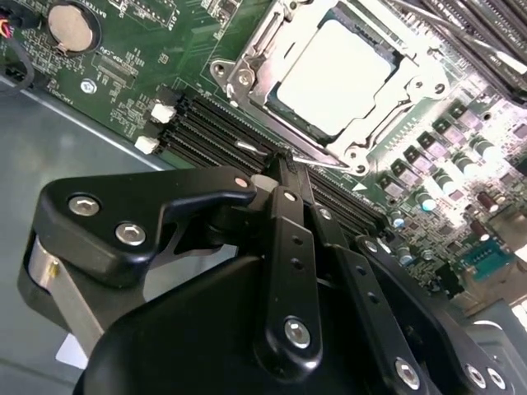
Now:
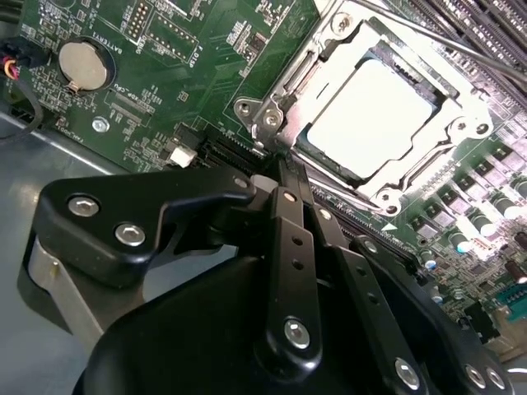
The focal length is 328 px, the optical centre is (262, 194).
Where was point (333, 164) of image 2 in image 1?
[304, 124]
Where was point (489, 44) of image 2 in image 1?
[441, 6]
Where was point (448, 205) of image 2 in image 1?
[412, 163]
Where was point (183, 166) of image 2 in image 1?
[163, 122]
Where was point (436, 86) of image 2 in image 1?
[395, 47]
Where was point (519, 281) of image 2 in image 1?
[481, 238]
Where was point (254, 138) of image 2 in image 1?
[229, 98]
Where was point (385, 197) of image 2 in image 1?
[353, 155]
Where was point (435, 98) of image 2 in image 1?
[394, 58]
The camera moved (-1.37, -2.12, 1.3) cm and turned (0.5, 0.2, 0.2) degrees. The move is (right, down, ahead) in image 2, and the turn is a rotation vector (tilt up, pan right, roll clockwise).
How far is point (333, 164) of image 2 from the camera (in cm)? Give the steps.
In image 1: (304, 124)
Lens distortion: small
Without the rotation = (304, 124) rotated by (-0.5, -0.2, -0.2) degrees = (303, 127)
Parallax in y = 127 - 164 = -37 px
Pixels from centre = 127 - 194 = -67 px
Depth = (focal length * move down - pixels from centre * move ahead) / parallax = (328 * (-2.12) - (-67) * 1.3) / (-37) = (-695.36 - (-87.1)) / (-37) = -608.26 / (-37) = 16.4 cm
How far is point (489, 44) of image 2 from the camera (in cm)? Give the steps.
In image 1: (441, 6)
Lens distortion: small
Without the rotation = (441, 6) rotated by (-0.5, -0.2, -0.2) degrees = (438, 10)
Parallax in x = 438 - 489 = -51 px
Pixels from centre = 438 - 262 = 176 px
Depth = (focal length * move right - pixels from centre * move ahead) / parallax = (328 * (-1.37) - 176 * 1.3) / (-51) = (-449.36 - 228.8) / (-51) = -678.16 / (-51) = 13.3 cm
